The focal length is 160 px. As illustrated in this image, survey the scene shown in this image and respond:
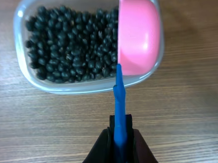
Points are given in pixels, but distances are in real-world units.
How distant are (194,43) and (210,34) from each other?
1.10 inches

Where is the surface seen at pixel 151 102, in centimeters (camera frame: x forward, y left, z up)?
(24.1, -6.4, -3.3)

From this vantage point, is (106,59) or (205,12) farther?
(205,12)

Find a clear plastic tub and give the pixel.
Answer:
[23, 68]

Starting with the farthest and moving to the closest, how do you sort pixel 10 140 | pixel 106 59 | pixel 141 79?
pixel 10 140 > pixel 106 59 > pixel 141 79

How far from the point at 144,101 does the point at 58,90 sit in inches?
5.02

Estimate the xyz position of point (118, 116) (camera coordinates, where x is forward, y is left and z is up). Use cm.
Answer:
(8.3, -0.5, -1.8)

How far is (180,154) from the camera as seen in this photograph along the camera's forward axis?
0.782ft

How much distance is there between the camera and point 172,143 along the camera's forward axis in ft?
0.785

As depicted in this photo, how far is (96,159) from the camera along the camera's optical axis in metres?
0.062

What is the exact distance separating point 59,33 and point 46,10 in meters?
0.031

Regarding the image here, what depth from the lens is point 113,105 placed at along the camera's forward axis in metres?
0.247

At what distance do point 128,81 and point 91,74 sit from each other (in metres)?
0.048

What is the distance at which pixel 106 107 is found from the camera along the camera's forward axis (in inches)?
9.76

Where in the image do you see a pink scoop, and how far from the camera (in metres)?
[137,37], 0.132 metres

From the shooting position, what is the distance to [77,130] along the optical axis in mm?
253

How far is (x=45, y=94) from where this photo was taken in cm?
25.7

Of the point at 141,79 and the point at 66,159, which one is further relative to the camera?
the point at 66,159

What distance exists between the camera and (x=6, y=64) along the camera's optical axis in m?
0.262
